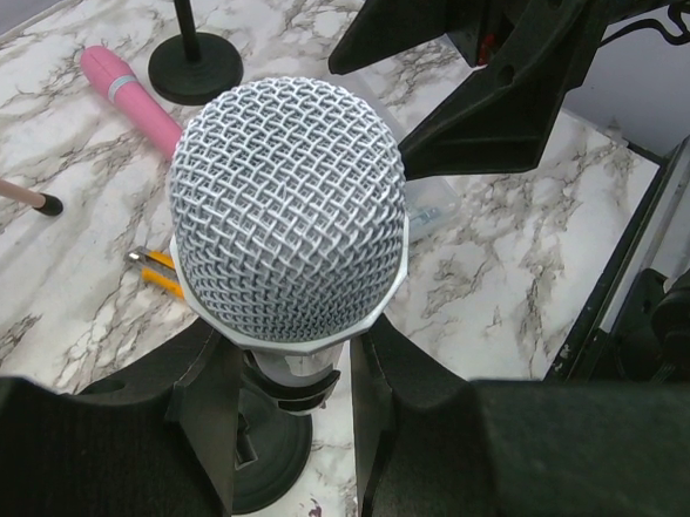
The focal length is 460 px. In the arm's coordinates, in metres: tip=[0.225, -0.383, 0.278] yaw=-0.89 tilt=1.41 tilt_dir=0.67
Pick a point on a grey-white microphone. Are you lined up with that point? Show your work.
Grey-white microphone: pixel (289, 206)
Where the gripper would land, going straight down: (298, 299)
Error right in the picture ≈ -0.003 m
Error up in the picture ≈ -0.012 m, after correcting for the viewing angle (in raw pixels, the point is above the landing spot)
Picture right, in the arm's axes = (cos(yaw), sin(yaw)) = (cos(-0.89), sin(-0.89)) = (0.629, -0.777)
Picture up, in the arm's axes = (-sin(yaw), cos(yaw)) = (0.777, 0.629)
Move = error right × picture right + error up × picture up = -0.003 × (0.629, -0.777) + (-0.012) × (0.777, 0.629) = (-0.011, -0.005) m
Target = tip + move = (0.225, -0.383) + (-0.011, -0.005) = (0.214, -0.388) m
Distance to move = √((-0.011)² + (-0.005)²) = 0.012 m
Lined up (within 0.02 m)? 0.012 < 0.02, so yes
